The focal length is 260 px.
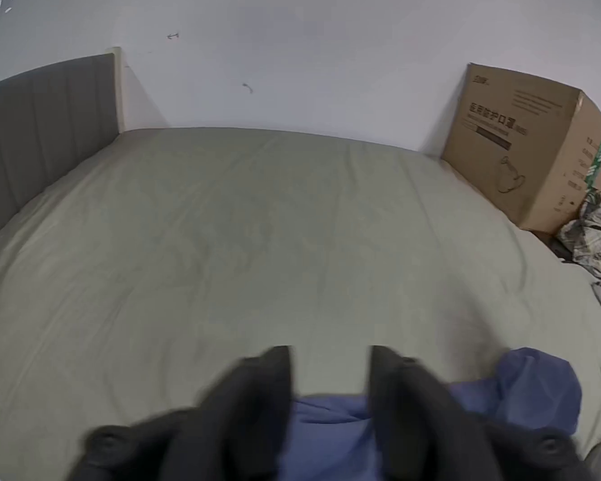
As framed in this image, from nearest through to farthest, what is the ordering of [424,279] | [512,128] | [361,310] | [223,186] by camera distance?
1. [361,310]
2. [424,279]
3. [223,186]
4. [512,128]

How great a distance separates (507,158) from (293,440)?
3.248 ft

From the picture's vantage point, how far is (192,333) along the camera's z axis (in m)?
0.278

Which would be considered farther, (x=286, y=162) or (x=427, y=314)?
(x=286, y=162)

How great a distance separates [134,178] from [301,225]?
45.8 centimetres

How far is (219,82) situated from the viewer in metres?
0.875

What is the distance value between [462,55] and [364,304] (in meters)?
1.174

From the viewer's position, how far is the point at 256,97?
92.5 centimetres

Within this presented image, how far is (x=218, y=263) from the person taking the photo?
0.372 m

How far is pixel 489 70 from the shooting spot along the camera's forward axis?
2.251 feet

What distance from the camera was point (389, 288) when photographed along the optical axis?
14.43 inches

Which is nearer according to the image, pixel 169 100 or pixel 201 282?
pixel 201 282

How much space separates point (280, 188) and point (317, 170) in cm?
16.6

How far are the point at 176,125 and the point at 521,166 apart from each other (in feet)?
4.433

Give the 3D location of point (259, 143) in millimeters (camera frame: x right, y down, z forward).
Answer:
(-145, -327, 827)

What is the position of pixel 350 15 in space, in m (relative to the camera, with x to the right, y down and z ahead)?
(0.162, -0.862, 0.713)

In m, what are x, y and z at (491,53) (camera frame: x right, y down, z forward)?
(0.851, -0.880, 0.729)

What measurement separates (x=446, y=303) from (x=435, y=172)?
2.233 feet

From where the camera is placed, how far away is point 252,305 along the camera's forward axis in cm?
32.2

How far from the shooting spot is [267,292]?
342 mm

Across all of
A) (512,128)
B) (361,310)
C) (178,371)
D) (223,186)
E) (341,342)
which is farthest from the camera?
(512,128)

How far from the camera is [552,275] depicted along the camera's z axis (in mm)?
429

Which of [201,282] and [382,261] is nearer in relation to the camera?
[201,282]
